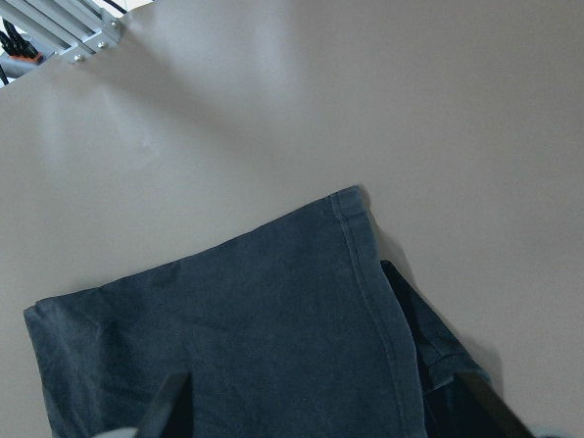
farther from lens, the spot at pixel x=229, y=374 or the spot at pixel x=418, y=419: the spot at pixel x=229, y=374
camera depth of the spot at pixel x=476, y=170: 33 centimeters
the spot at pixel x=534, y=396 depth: 28 centimeters
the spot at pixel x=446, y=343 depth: 30 centimeters
